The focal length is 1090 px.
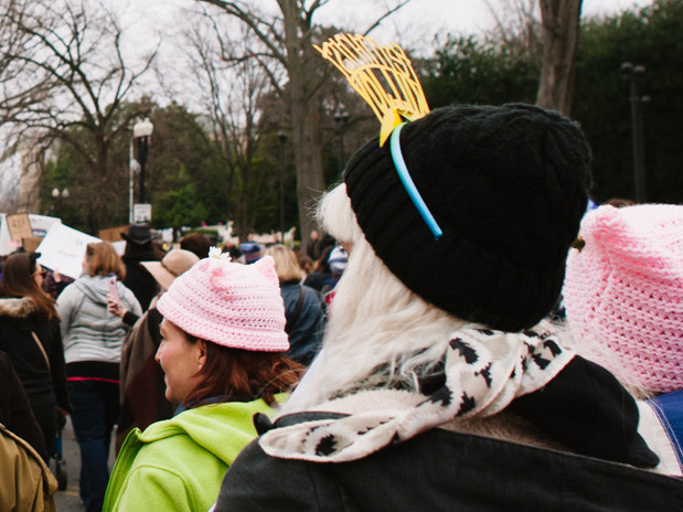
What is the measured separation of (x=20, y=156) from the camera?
43439 millimetres

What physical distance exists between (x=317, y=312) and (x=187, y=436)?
4.27 meters

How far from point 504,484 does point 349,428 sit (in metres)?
0.17

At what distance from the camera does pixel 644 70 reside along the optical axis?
26766 mm

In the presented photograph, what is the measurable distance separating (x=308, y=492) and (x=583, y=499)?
0.29 m

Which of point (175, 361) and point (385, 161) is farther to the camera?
point (175, 361)

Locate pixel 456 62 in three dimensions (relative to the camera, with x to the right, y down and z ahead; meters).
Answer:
(3.11, -5.35, 30.41)

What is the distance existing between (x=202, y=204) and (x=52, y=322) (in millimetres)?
45718

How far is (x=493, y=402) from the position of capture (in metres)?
1.23

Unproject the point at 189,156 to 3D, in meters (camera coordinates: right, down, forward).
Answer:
(-6.89, -4.51, 48.67)

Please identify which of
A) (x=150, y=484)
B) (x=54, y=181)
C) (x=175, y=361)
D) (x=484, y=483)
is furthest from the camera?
(x=54, y=181)

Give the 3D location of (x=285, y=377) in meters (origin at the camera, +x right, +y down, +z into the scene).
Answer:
(-0.15, 0.32, 2.88)

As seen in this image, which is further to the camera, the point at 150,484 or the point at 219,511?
the point at 150,484

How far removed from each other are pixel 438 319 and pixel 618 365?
26.8 inches

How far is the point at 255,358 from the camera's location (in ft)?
9.33

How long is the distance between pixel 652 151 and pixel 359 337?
27301mm

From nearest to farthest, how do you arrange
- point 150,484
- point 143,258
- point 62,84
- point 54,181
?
point 150,484, point 143,258, point 62,84, point 54,181

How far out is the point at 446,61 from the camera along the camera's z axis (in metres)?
30.5

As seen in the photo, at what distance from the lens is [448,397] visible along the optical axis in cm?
122

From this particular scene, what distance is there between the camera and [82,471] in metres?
7.32

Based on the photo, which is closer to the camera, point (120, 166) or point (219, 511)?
point (219, 511)

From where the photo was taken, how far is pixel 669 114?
2760cm

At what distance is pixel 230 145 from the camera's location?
47.7 m
